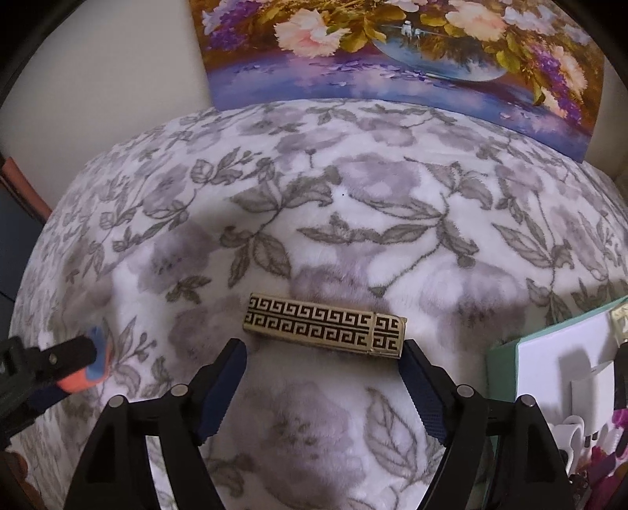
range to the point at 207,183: 0.190 meters
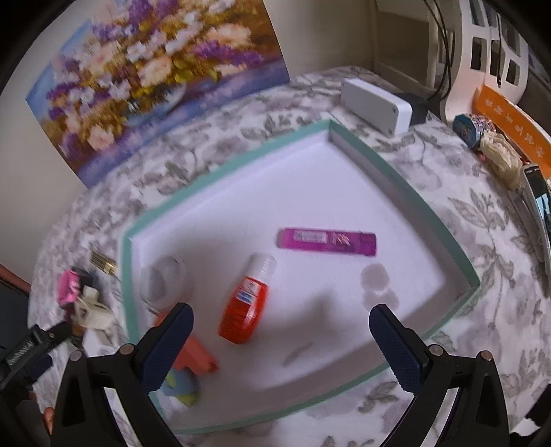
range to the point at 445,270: 0.138 meters
